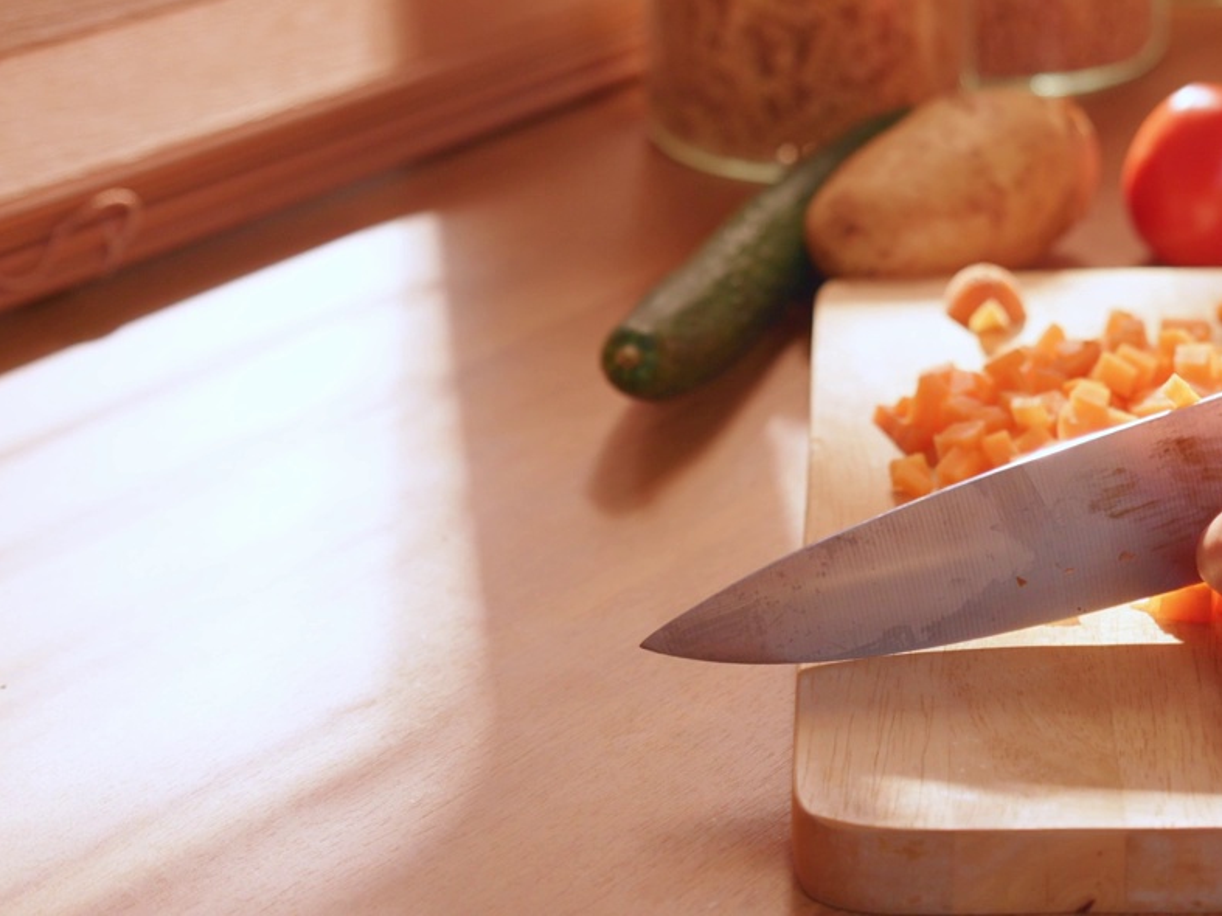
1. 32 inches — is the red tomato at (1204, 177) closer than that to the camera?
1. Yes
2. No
2.
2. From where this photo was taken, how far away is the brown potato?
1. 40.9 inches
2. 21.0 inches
1.
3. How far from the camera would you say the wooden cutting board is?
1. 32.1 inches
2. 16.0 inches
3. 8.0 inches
1.
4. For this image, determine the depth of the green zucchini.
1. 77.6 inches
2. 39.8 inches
2.
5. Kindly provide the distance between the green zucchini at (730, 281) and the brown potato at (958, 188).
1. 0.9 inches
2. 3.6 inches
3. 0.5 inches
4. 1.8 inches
2.
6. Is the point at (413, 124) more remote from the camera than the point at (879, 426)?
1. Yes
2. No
1.
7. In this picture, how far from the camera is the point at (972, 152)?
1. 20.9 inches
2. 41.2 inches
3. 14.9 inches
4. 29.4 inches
2.
